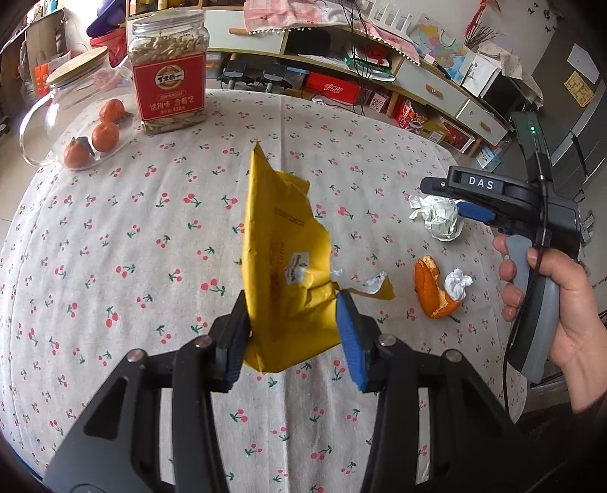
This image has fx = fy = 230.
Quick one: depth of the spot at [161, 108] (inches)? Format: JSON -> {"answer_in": 8.2}
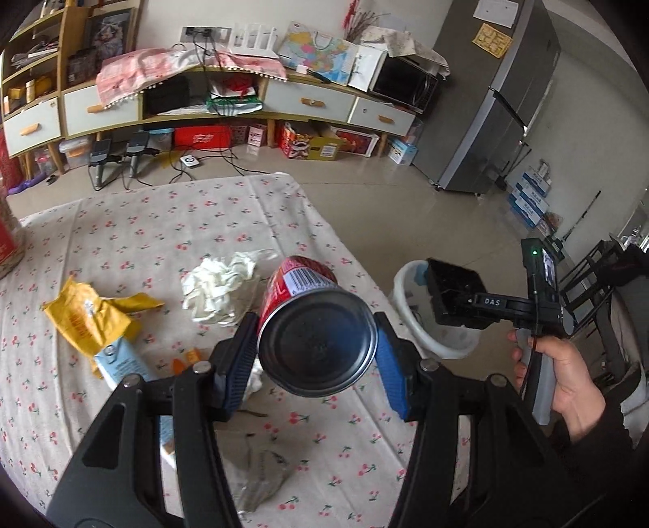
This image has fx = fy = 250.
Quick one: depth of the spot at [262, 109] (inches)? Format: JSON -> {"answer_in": 38.4}
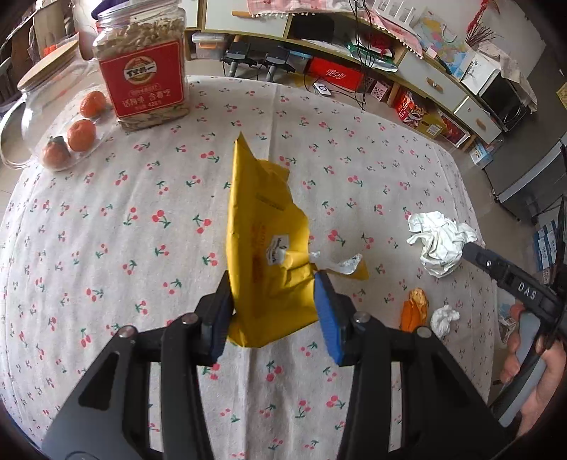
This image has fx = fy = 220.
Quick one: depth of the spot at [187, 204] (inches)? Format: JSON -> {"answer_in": 6.8}
